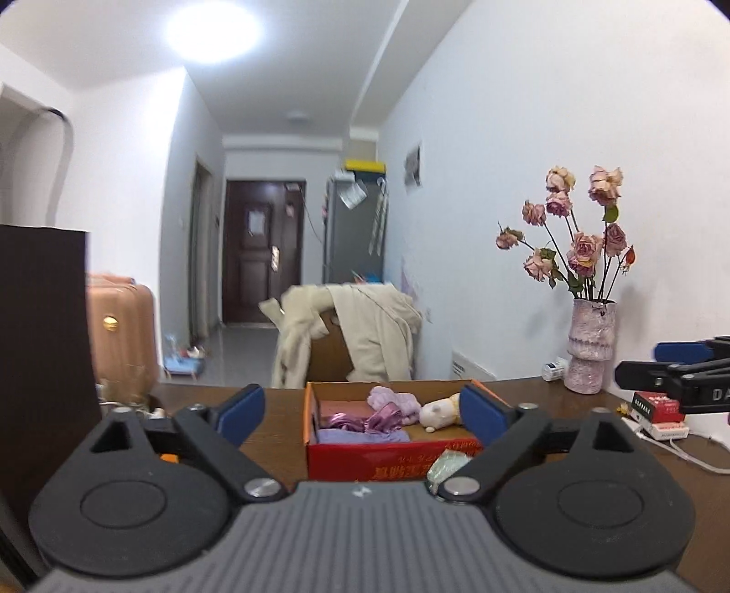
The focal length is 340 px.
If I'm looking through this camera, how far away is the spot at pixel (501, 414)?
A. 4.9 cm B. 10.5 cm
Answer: B. 10.5 cm
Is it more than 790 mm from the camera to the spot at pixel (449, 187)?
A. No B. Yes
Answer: B. Yes
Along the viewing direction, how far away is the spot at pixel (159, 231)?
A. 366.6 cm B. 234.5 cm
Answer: B. 234.5 cm
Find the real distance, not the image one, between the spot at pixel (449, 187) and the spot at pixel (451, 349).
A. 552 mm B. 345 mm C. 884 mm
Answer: C. 884 mm
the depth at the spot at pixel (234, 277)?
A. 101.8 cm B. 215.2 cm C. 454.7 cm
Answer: C. 454.7 cm
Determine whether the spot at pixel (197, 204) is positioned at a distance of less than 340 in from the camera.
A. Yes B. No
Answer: A. Yes
